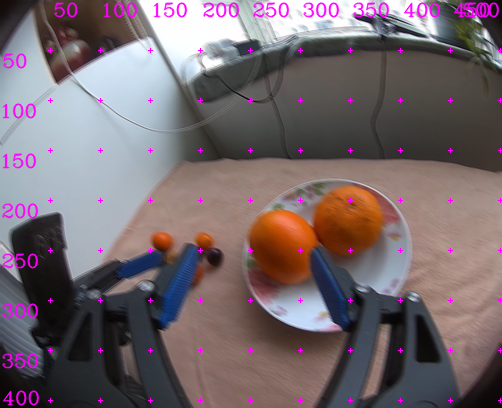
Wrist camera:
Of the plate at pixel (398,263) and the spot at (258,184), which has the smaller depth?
plate at pixel (398,263)
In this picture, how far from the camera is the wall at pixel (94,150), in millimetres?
309
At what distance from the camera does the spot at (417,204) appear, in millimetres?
186
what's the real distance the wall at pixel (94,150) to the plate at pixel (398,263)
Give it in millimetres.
541
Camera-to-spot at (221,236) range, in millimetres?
283
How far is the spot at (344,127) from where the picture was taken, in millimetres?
374
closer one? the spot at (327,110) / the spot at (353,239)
spot at (353,239)
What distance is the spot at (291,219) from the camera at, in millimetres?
171
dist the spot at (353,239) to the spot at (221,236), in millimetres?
190
